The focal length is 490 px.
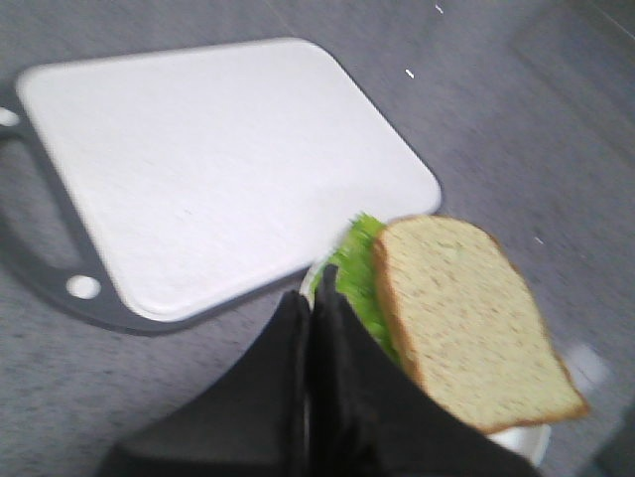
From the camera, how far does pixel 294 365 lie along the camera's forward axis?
3.44 inches

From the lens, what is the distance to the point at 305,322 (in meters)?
0.113

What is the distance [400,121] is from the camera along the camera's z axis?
1.699 feet

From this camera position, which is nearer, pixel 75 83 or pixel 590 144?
pixel 75 83

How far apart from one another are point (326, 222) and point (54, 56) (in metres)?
0.274

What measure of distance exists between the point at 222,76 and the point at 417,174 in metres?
0.207

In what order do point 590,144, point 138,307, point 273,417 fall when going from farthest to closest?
point 590,144, point 138,307, point 273,417

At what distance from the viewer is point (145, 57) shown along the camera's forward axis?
0.447 meters

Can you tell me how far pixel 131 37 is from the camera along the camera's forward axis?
1.529 ft

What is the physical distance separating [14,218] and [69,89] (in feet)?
0.421

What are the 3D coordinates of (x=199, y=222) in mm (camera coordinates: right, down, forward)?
(-87, 4, 357)

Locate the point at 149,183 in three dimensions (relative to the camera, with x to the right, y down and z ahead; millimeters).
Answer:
(-126, -25, 365)

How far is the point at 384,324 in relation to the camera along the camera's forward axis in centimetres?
31.5

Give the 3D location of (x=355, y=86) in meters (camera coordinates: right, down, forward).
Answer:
(0.040, -0.138, 0.519)

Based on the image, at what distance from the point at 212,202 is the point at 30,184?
123 millimetres

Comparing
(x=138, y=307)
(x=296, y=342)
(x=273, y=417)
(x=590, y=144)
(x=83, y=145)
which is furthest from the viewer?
(x=590, y=144)

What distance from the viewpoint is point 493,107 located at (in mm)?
592

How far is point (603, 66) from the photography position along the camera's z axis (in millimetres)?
766

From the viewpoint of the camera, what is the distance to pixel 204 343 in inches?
12.27

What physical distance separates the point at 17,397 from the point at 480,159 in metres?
0.452

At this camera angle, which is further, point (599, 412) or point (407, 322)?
point (599, 412)

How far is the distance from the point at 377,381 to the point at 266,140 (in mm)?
366

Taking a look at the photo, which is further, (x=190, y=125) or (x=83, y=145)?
(x=190, y=125)
